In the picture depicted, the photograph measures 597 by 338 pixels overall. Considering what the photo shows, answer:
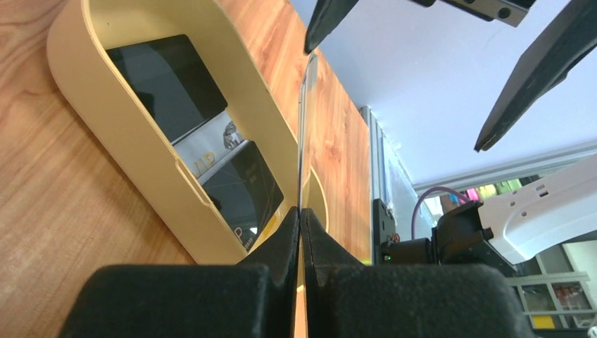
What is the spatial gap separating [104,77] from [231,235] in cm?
8.3

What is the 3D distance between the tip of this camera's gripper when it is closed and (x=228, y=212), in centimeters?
6.2

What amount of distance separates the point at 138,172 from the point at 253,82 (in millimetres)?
100

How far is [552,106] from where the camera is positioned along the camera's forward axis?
21.55 inches

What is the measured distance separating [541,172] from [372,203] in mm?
427

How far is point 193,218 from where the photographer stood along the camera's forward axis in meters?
0.143

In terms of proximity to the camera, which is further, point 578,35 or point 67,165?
point 67,165

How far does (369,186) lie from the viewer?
47.2 cm

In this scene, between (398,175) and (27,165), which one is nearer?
(27,165)

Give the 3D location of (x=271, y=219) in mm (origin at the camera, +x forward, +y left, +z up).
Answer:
(228, 24, -35)

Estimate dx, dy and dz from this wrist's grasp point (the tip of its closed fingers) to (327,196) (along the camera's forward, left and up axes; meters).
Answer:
(0.191, -0.027, -0.008)

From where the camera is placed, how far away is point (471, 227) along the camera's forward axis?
0.346 m

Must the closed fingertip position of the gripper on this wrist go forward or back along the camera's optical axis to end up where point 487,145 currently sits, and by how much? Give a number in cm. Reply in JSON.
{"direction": "back", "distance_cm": 1.9}

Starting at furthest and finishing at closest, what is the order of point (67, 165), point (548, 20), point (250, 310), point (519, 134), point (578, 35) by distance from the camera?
point (519, 134), point (548, 20), point (67, 165), point (578, 35), point (250, 310)

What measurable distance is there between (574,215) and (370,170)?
0.877ft

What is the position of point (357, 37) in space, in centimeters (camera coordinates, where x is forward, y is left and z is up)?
(49.7, -8.9, 22.1)

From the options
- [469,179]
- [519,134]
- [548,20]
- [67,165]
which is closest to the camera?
[67,165]

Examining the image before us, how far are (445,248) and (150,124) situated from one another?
13.49 inches

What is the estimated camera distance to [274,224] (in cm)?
23.3

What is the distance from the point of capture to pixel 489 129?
0.421 feet

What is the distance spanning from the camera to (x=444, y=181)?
73.8 centimetres

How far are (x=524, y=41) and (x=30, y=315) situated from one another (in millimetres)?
629

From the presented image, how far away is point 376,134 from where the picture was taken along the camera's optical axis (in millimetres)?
601

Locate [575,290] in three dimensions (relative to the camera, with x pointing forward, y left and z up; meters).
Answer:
(3.743, -3.383, -1.473)

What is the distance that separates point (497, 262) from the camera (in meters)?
0.329

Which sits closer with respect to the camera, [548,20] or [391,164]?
[548,20]

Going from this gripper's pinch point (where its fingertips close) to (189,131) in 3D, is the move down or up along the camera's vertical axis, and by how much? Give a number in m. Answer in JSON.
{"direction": "up", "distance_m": 0.043}
